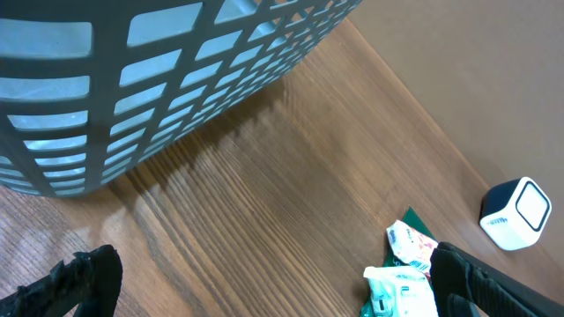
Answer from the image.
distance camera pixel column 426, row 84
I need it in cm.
63.3 centimeters

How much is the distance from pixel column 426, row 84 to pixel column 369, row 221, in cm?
39.4 centimeters

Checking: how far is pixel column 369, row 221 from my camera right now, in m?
0.403 meters

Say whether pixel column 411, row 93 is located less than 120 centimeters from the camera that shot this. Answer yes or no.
Yes

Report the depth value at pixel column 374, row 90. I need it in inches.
22.3 inches

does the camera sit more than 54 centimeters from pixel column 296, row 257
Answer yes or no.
No

